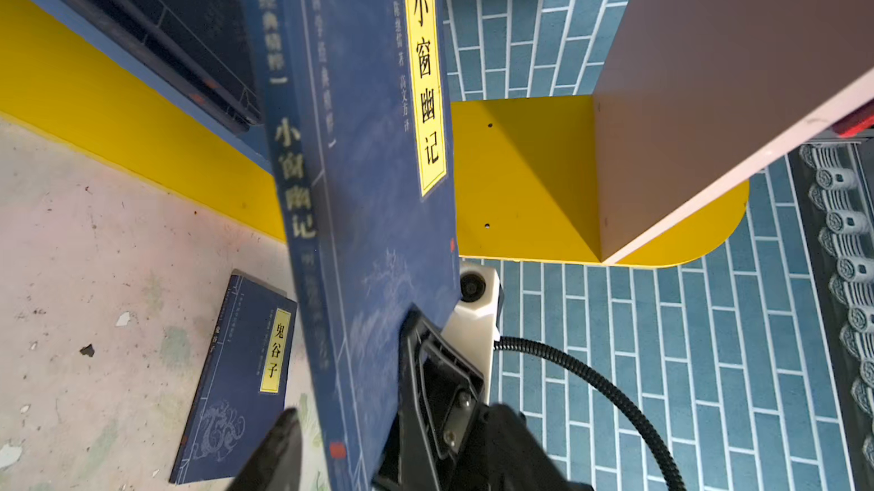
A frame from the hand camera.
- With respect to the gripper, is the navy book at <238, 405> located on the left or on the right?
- Hmm, left.
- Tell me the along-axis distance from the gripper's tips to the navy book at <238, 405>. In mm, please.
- It's 217mm.
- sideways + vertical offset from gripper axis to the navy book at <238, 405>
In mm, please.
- Move 176mm to the left and 298mm down.
